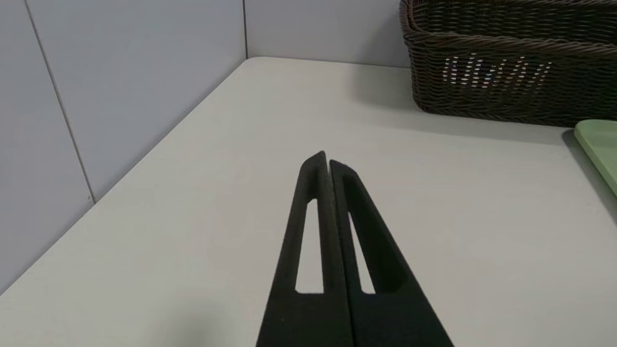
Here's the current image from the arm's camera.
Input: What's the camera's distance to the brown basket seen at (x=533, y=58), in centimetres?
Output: 40.2cm
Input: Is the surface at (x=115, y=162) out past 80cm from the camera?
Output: no
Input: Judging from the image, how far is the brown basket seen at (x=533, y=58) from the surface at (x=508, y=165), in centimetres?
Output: 10.8cm
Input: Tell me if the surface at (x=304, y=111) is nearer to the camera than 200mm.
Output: no
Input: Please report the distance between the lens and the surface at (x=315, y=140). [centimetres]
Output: 43.0cm
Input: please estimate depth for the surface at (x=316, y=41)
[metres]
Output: 0.631m
